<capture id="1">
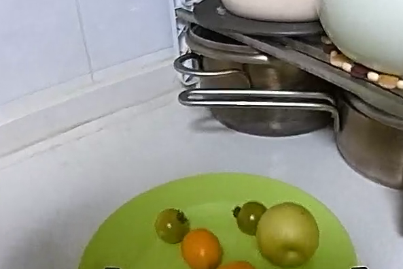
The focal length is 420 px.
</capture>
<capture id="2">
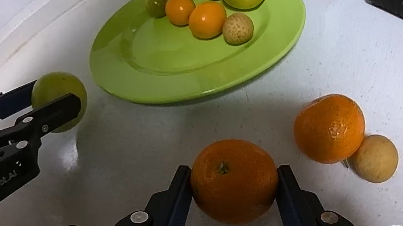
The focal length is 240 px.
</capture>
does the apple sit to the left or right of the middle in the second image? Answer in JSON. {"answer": "left"}
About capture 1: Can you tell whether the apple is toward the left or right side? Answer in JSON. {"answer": "right"}
